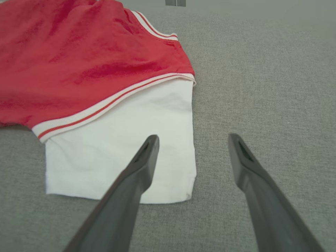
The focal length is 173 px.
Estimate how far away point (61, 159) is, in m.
0.15
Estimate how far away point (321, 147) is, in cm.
16.1
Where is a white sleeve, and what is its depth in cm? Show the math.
Pixel: (120, 147)
Edges: (45, 145), (193, 140)
Size in pixels = √((193 - 45)² + (145 - 140)²) = 148 px
Real size ≈ 13.5 cm
Depth = focal length · real size / size in pixels = 173 · 13.5 / 148 = 15.8 cm
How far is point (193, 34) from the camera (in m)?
0.27
